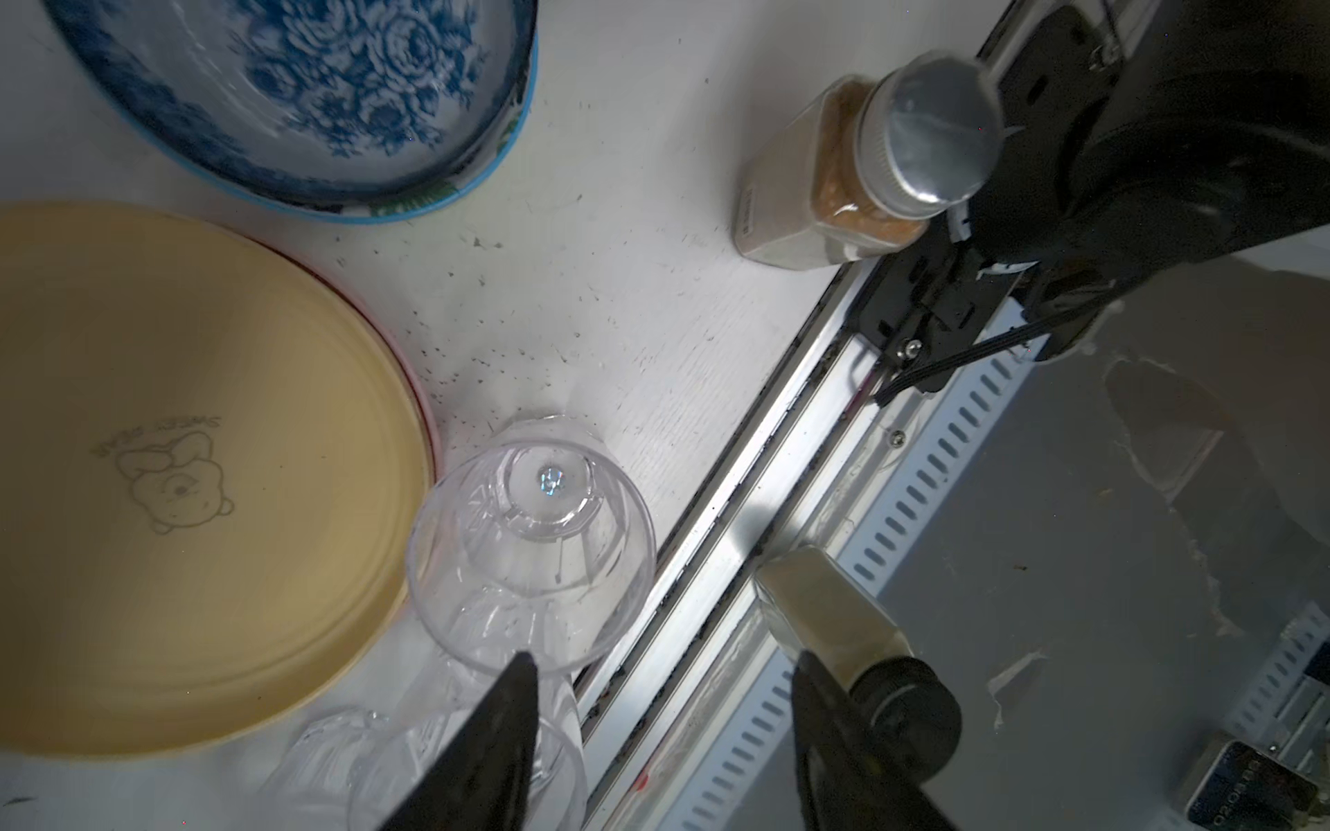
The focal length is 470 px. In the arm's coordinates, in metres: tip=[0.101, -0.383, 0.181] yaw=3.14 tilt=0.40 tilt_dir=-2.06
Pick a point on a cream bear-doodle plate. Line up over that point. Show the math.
Cream bear-doodle plate: at (181, 468)
Spot straight below the gripper: (600, 470)
Error right in the picture ≈ -0.175 m
Error up in the picture ≈ 0.016 m
Picture right, in the arm's axes = (cos(yaw), sin(yaw)) = (cos(3.14), sin(3.14)) = (-1.000, 0.002)
Picture up, in the arm's axes = (-sin(yaw), cos(yaw)) = (-0.002, -1.000)
Move = error right × picture right + error up × picture up = -0.175 × (-1.000, 0.002) + 0.016 × (-0.002, -1.000) = (0.175, -0.016) m
Target = tip + move = (0.101, -0.383) + (0.175, -0.016) = (0.276, -0.399) m
Distance to move = √(0.175² + (-0.016)²) = 0.176 m
Lined up already (within 0.02 m)? 0.176 ≥ 0.02, so no
